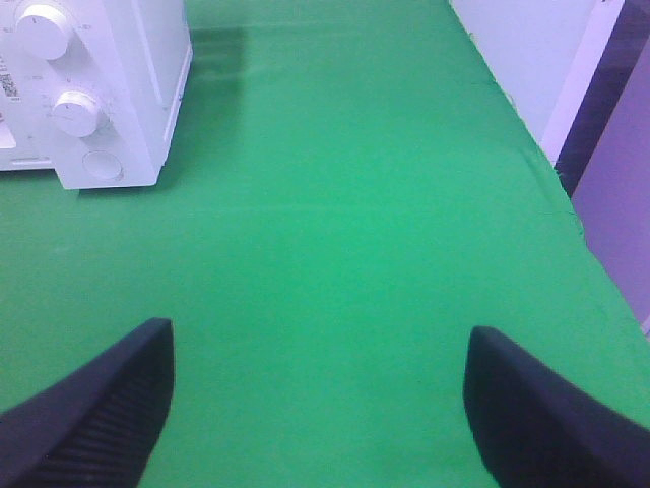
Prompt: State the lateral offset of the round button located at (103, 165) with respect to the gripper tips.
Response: 8.2 inches to the left

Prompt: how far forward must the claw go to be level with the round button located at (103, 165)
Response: Approx. 15.3 inches

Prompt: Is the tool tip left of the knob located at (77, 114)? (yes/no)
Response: No

